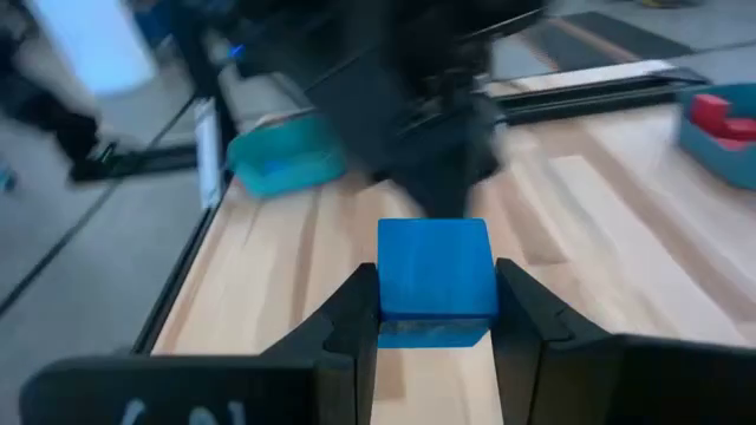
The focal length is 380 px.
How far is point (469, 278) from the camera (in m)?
0.097
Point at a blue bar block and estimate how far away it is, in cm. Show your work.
Location: (440, 302)
Opposite edges: (437, 220), (439, 346)
Apparent size = √((439 − 437)² + (346 − 220)²) = 126 px
Actual size ≈ 3.4 cm
Depth = focal length × actual size / apparent size = 380 × 3.4 / 126 = 10.3 cm
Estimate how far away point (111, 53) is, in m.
3.477
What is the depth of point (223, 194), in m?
0.563
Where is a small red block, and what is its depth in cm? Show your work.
Location: (710, 110)
Opposite edges: (708, 131), (711, 95)
Apparent size = √((711 − 708)² + (131 − 95)²) = 36 px
Actual size ≈ 4.5 cm
Depth = focal length × actual size / apparent size = 380 × 4.5 / 36 = 47.5 cm
